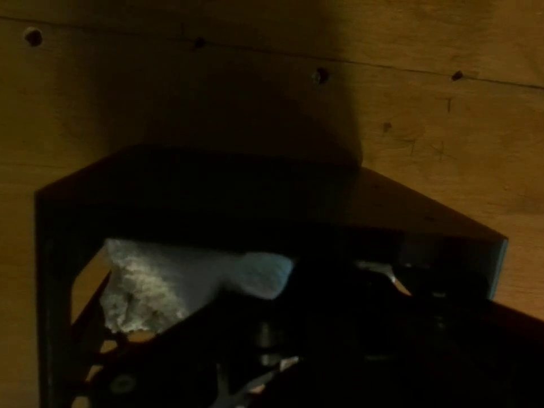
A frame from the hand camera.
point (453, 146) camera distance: 25.3 centimetres
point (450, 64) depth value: 24.0 centimetres
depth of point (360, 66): 23.6 centimetres
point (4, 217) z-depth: 24.0 centimetres
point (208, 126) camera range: 23.7 centimetres
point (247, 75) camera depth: 23.2 centimetres
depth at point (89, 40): 22.0 centimetres
